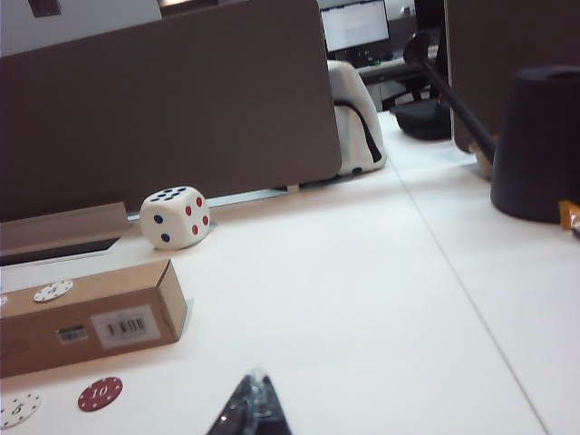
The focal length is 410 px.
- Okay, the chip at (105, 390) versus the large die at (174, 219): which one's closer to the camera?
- The chip.
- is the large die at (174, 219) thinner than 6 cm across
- No.
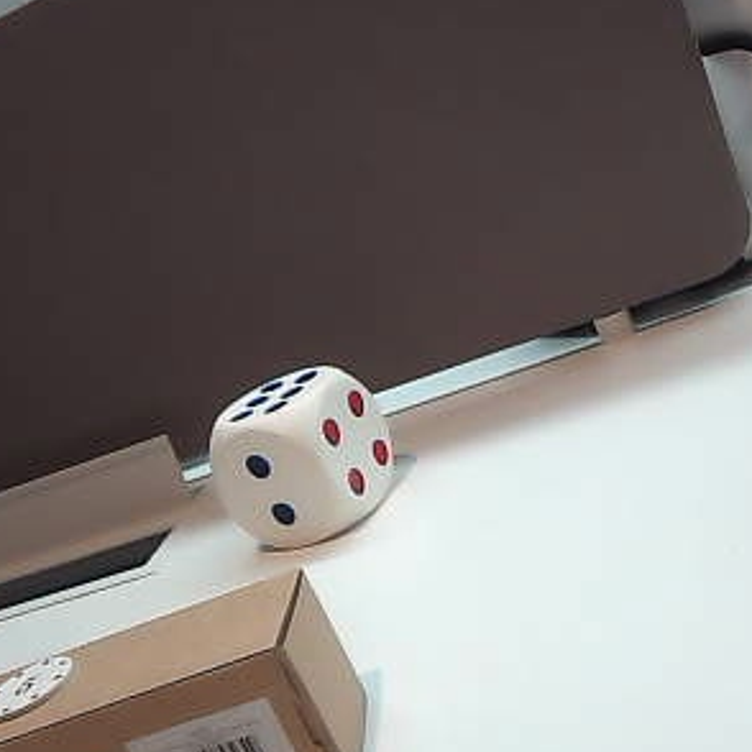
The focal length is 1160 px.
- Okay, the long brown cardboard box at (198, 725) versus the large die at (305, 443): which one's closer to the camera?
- The long brown cardboard box.
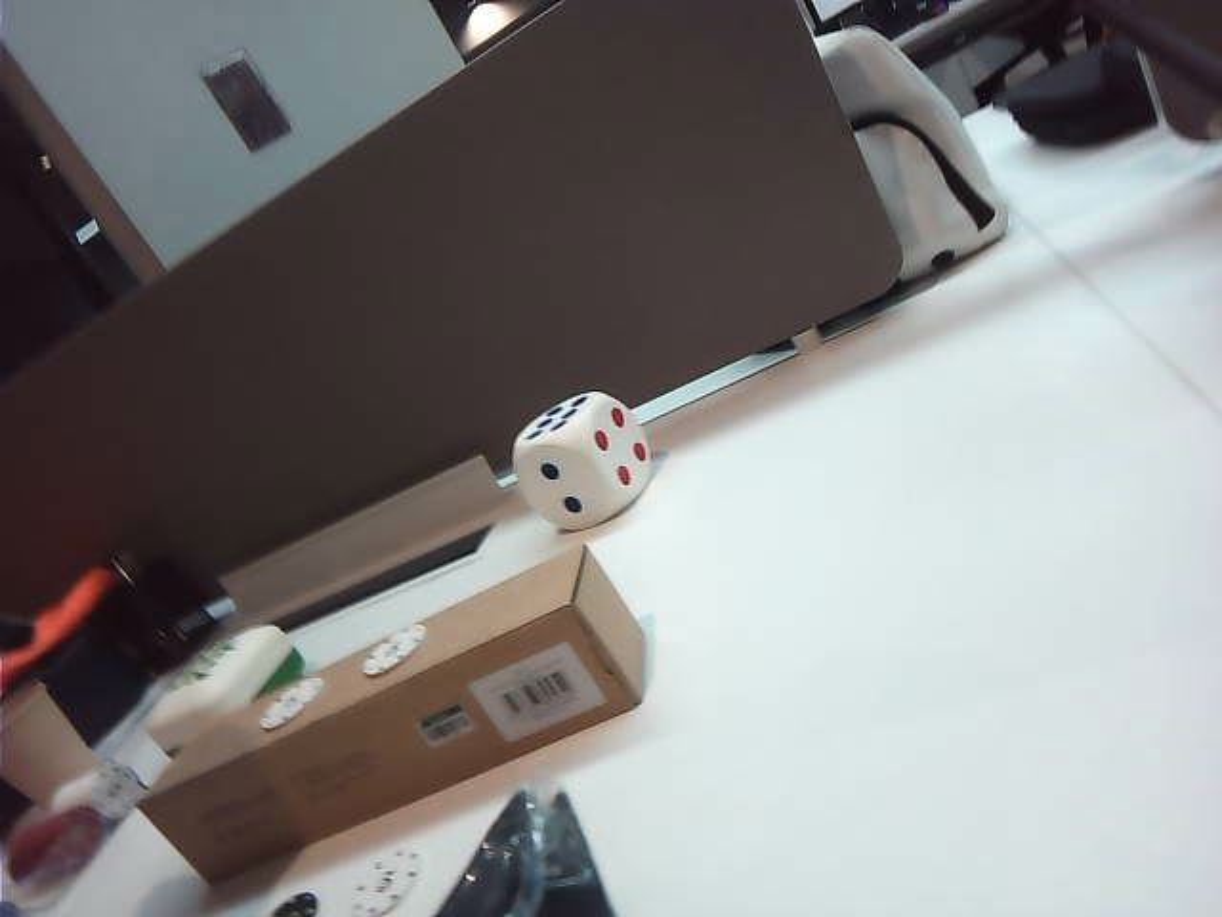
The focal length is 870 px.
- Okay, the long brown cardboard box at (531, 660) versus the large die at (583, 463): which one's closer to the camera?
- The long brown cardboard box.
